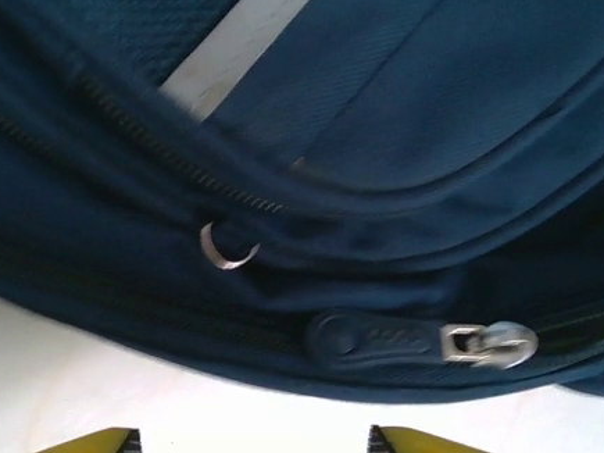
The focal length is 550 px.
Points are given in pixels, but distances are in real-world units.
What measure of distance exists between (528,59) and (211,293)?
0.086m

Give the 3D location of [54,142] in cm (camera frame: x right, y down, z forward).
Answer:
(-4.9, -1.7, 10.4)

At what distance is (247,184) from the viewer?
4.24 inches

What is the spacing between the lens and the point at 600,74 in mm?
130

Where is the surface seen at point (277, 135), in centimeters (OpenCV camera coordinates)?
(-0.5, -1.8, 10.7)

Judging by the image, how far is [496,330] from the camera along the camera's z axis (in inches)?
5.06

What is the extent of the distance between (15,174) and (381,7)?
0.081 meters

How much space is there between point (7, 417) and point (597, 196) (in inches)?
6.50

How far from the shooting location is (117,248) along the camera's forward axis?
115mm

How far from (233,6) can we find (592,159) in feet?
0.307

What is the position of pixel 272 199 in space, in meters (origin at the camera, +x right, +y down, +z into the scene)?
(-0.006, -0.005, 0.110)

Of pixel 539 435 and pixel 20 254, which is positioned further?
pixel 539 435

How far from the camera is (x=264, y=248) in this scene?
12.0 centimetres

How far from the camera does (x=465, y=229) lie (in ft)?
0.435

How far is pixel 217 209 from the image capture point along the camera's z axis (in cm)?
11.4

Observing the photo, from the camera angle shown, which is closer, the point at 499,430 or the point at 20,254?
the point at 20,254

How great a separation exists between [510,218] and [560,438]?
112 millimetres

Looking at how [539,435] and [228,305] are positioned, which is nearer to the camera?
[228,305]

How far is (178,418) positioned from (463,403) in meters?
0.096

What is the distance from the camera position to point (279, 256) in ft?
0.401

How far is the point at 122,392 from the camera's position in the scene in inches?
5.64
